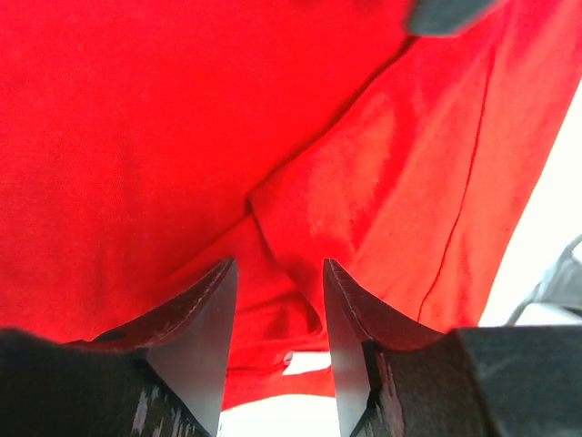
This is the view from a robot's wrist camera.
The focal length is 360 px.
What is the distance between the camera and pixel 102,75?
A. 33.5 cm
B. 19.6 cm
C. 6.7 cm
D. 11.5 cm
D

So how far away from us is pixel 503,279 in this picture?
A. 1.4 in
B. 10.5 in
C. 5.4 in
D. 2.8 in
B

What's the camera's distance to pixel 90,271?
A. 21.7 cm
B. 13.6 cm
B

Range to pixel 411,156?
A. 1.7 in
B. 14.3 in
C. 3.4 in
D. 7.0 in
D

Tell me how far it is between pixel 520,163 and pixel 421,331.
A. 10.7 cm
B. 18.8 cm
B

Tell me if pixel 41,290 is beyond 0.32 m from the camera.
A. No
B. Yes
A

